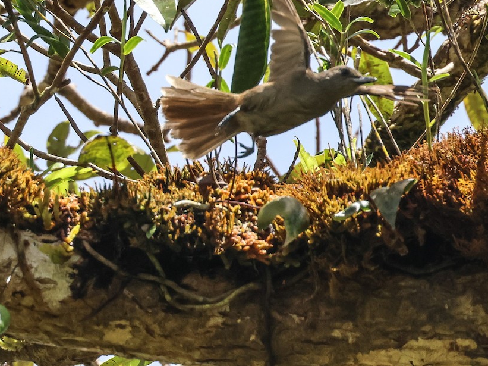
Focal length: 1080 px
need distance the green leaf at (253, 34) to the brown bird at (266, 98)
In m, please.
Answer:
0.07 m
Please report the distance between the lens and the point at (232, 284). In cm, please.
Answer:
89 cm
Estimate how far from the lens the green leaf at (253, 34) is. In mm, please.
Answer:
943 mm
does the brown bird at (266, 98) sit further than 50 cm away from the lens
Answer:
yes
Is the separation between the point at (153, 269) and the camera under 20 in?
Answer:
no
